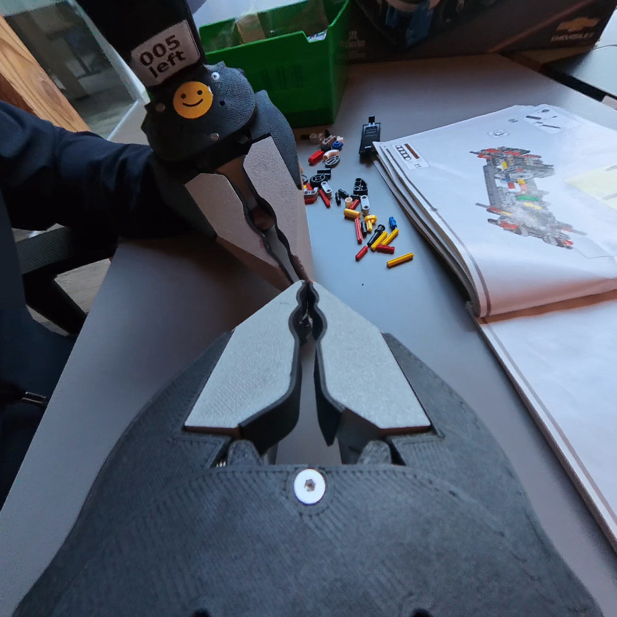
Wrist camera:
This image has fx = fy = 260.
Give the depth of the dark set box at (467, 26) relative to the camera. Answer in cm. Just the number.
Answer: 40.9
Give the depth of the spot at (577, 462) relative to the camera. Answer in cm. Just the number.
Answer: 12.5
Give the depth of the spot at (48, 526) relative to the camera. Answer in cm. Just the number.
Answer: 15.7
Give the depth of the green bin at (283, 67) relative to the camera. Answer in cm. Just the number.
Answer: 33.2
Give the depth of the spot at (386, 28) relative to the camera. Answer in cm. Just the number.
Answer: 45.1
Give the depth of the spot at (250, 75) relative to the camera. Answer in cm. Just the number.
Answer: 34.7
